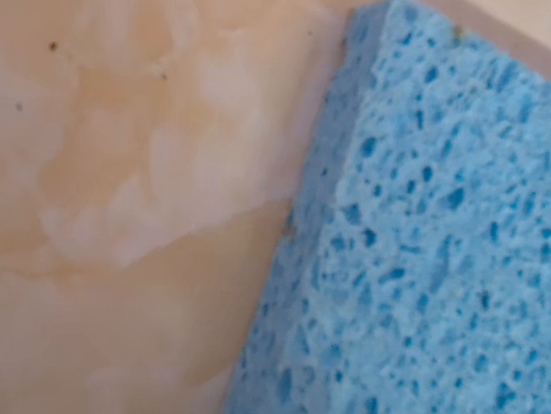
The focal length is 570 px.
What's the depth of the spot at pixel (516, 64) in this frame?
The picture puts the spot at pixel (516, 64) at a depth of 10.4 cm.

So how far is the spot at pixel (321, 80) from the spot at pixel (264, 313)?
The straight-line distance between the spot at pixel (321, 80) and the spot at pixel (264, 313) is 4.1 cm.

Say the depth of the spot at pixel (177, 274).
Along the camera's viewing axis, the spot at pixel (177, 274) is 9.8 cm out.

